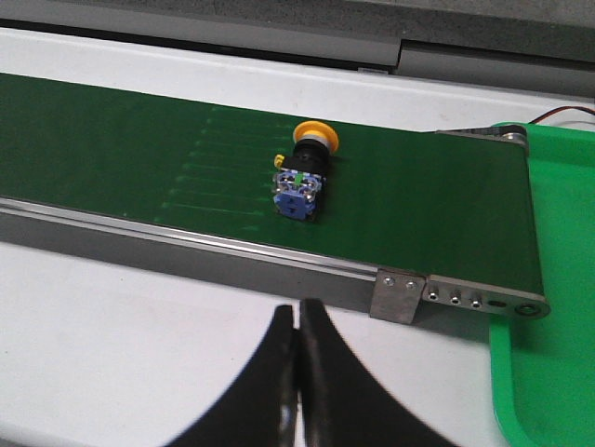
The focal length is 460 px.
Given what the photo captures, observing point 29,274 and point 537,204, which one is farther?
point 537,204

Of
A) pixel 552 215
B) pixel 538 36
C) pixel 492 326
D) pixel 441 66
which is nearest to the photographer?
pixel 492 326

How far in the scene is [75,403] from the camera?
12.86 inches

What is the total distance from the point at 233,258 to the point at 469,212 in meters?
0.18

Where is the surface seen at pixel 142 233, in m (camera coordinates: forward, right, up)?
(0.348, -0.115, -0.016)

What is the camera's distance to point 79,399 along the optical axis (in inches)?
12.91

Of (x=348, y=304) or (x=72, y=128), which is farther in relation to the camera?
(x=72, y=128)

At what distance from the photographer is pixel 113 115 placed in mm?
417

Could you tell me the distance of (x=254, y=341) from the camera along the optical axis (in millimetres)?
356

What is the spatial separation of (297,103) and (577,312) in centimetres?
34.8

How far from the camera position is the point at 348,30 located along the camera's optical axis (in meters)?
0.53

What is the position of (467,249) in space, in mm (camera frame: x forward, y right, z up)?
(325, 122, -26)

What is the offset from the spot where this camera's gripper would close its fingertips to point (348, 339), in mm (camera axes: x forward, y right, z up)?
(241, 39, -67)

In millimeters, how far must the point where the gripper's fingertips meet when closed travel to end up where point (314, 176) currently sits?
227

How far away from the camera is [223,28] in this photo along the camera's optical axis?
1.903 feet

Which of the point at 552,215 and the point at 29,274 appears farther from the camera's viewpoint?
the point at 552,215

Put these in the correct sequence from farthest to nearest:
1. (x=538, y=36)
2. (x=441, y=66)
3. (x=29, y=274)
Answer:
(x=441, y=66) → (x=538, y=36) → (x=29, y=274)

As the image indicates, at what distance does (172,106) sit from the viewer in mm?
426

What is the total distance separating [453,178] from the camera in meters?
0.37

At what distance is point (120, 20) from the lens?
23.28 inches

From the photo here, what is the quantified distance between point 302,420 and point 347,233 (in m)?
0.25

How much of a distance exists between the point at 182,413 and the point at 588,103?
53.6 cm

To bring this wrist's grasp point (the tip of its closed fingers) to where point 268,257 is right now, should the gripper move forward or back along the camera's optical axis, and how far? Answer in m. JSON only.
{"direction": "forward", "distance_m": 0.218}

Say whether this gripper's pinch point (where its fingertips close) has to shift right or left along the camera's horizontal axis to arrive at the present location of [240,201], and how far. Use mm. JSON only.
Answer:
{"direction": "left", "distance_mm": 45}

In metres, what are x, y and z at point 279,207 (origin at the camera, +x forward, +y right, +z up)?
(0.338, -0.011, 0.004)

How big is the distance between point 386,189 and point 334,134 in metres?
0.06

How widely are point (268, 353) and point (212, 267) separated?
0.958 ft
